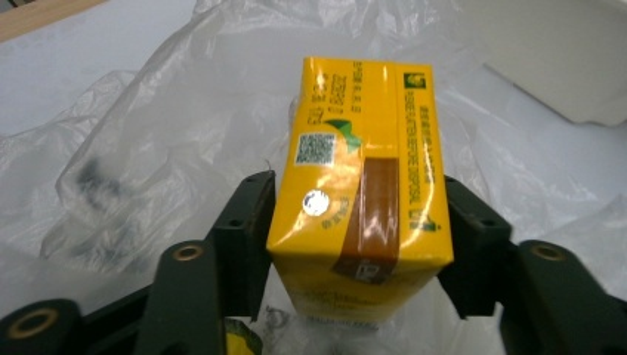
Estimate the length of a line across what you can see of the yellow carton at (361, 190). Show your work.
Actual size: about 3.6 cm
Edge pixels: (282, 186), (445, 196)
Apparent size = sqrt((445 - 282)^2 + (196 - 186)^2) = 163 px
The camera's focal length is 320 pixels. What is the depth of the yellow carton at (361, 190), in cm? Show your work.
Distance from the camera = focal length * actual size / apparent size = 320 * 3.6 / 163 = 7.1 cm
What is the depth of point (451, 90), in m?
0.23
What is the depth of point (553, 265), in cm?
6.1
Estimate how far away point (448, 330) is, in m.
0.15
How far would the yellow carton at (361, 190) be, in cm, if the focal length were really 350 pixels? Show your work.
Distance from the camera = focal length * actual size / apparent size = 350 * 3.6 / 163 = 7.7 cm
